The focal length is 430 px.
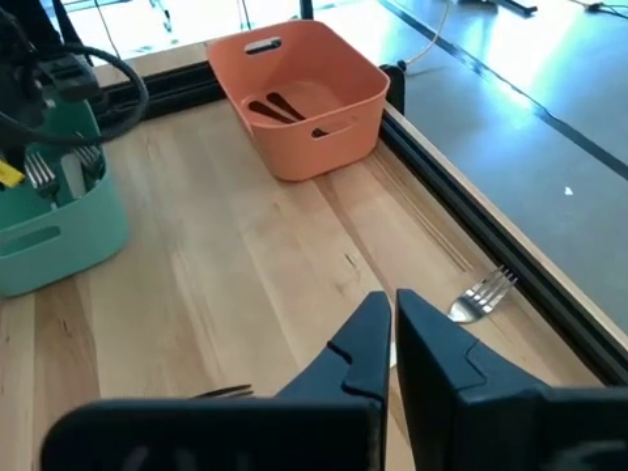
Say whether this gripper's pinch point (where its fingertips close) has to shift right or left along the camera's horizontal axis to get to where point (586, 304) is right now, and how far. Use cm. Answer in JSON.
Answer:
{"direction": "right", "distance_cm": 18.4}

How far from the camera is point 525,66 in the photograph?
218.0cm

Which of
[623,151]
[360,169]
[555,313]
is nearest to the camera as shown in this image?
[555,313]

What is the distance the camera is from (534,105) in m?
1.944

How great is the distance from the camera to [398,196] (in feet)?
1.362

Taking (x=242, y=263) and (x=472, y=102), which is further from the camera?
(x=472, y=102)

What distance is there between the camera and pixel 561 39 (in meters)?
2.338

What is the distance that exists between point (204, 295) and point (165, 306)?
3.2 centimetres

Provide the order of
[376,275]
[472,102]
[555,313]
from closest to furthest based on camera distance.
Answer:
[555,313] < [376,275] < [472,102]

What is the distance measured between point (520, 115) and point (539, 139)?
189 millimetres

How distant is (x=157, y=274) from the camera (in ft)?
1.255

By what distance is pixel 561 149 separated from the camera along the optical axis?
67.49 inches

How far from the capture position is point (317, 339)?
32.4 cm

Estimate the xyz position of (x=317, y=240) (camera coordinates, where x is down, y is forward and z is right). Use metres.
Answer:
(0.004, 0.389, 0.004)

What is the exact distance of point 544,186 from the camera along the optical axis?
1588 millimetres

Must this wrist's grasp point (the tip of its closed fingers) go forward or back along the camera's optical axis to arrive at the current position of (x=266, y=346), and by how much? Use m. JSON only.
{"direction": "forward", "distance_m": 0.217}

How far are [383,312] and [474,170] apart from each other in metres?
1.746

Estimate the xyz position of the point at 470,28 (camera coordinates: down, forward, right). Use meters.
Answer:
(-1.281, 2.530, 0.965)

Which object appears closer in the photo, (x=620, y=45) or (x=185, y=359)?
(x=185, y=359)

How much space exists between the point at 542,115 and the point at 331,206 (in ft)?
6.165

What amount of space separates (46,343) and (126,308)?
61mm

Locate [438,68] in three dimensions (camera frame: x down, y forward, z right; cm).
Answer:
(-90.2, 223.7, 67.7)

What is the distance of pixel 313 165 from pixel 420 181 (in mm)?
109

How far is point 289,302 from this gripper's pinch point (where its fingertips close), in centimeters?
24.6

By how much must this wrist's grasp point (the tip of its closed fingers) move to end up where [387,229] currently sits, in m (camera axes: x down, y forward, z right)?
(-0.024, 0.280, 0.049)

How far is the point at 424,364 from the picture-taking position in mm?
72

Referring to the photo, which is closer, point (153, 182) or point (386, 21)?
point (153, 182)
